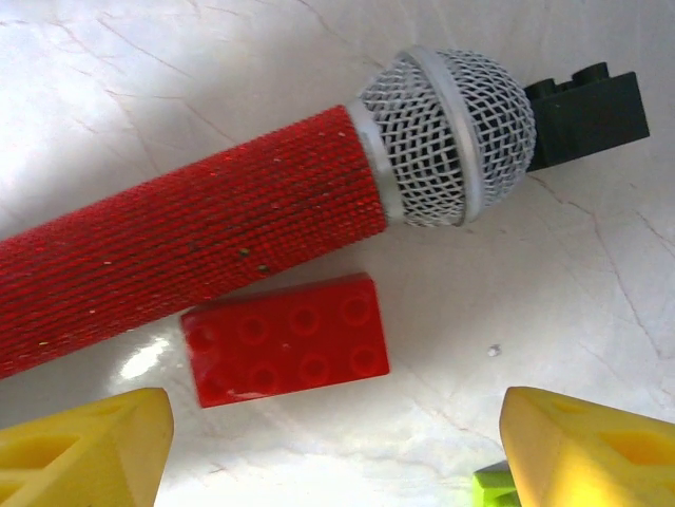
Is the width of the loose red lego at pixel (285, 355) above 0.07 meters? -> No.
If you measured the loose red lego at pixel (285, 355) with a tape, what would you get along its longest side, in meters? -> 0.062 meters.
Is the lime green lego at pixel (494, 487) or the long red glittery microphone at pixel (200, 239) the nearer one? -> The long red glittery microphone.
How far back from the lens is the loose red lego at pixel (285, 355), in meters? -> 0.133 meters.
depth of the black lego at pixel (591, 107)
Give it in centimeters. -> 11.5 centimeters.
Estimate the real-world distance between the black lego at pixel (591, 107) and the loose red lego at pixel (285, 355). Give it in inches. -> 4.6 inches.
